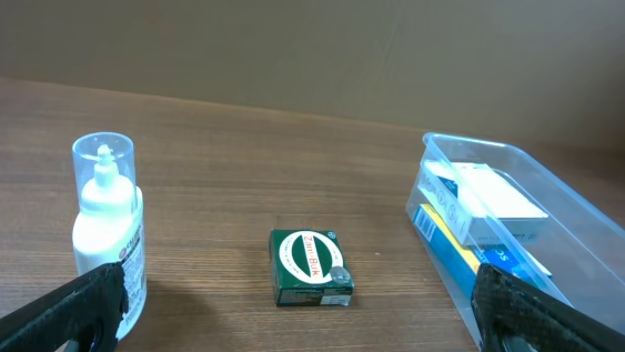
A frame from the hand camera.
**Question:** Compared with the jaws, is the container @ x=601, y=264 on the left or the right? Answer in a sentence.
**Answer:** The side of the gripper that the container @ x=601, y=264 is on is the right.

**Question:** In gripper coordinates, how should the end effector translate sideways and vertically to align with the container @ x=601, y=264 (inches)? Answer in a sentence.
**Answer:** To line the gripper up with the container @ x=601, y=264 in its own frame, it should move 10.5 inches right and 6.2 inches down.

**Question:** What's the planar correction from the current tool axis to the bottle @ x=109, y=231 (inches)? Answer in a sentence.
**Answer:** Aligning the claw with the bottle @ x=109, y=231 in the gripper's frame takes 4.1 inches left and 2.0 inches down.

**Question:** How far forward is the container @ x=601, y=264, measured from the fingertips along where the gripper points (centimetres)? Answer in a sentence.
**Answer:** In the pointing direction, the distance still to close between the jaws and the container @ x=601, y=264 is 17.3 centimetres.

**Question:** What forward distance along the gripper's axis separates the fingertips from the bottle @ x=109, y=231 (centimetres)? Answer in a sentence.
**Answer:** For the fingertips to be even with the bottle @ x=109, y=231, the arm must advance 8.6 centimetres.

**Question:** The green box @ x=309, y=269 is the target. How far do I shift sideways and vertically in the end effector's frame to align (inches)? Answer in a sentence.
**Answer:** To center the green box @ x=309, y=269 on the tool axis, the gripper moves 0.2 inches right and 5.6 inches down.

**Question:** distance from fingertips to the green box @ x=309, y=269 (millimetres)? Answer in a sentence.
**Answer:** Measured from the fingertips, the green box @ x=309, y=269 is 208 millimetres away.

